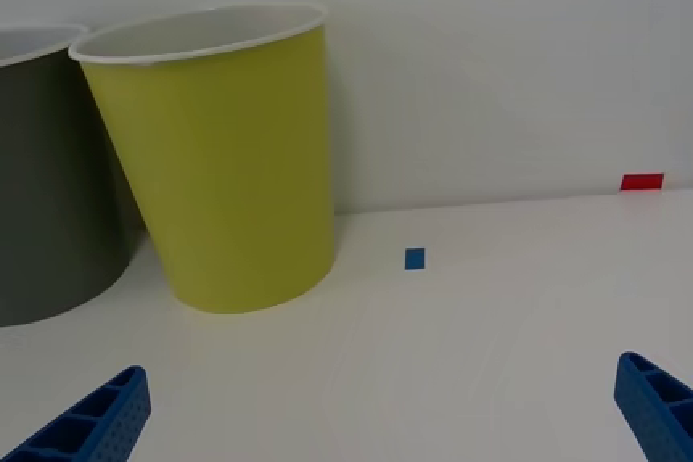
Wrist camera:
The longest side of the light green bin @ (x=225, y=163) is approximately 0.285 metres.
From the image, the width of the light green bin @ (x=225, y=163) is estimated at 0.167 metres.
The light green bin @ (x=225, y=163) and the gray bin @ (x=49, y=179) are 0.167 metres apart.
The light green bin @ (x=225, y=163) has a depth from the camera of 0.471 metres.
